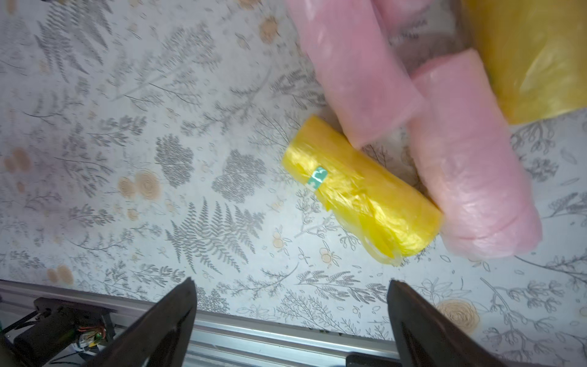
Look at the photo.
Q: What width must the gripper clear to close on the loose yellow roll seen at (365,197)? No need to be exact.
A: 6 cm
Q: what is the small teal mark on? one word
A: Roll
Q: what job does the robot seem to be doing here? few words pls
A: Picking up soft wrapped rolls
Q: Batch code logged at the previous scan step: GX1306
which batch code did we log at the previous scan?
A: The batch code logged was GX1306.
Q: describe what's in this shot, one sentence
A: Pink and yellow wrapped rolls lie on a pale surface with a leafy print, with dark gripper fingers and a metal rail along the bottom edge.
